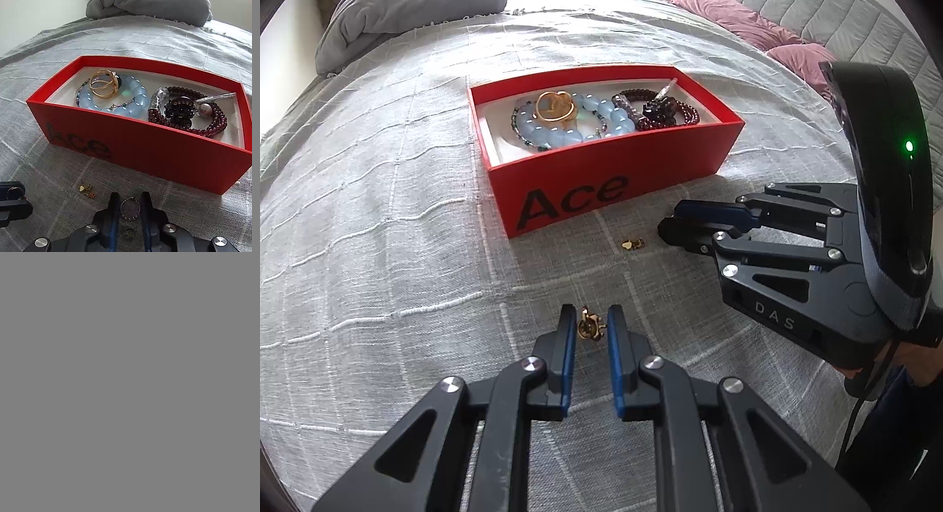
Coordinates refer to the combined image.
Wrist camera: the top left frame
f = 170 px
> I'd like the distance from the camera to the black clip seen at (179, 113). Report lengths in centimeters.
approximately 11.6 centimetres
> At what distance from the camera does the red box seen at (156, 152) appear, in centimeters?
approximately 10.5 centimetres
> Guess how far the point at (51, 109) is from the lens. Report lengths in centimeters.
approximately 11.6 centimetres
